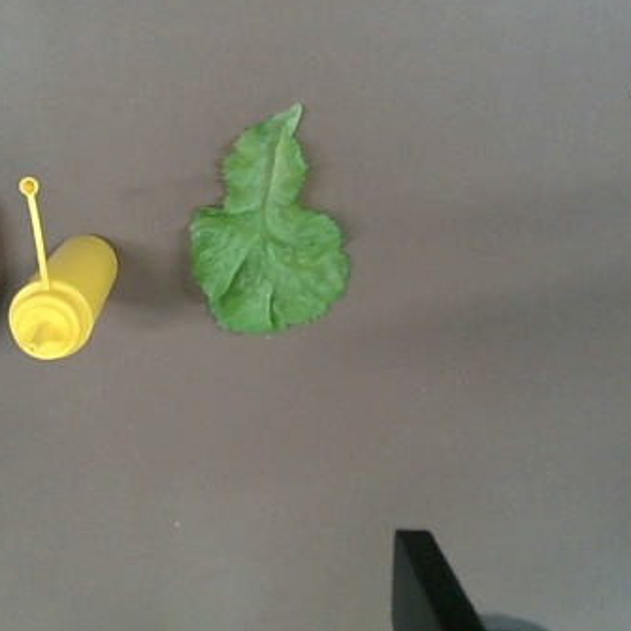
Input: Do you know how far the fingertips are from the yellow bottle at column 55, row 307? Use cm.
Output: About 25.9 cm from the yellow bottle at column 55, row 307.
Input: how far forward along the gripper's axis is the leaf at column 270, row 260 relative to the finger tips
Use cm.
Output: Still 37.6 cm.
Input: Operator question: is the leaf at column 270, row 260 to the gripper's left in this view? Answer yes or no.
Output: no
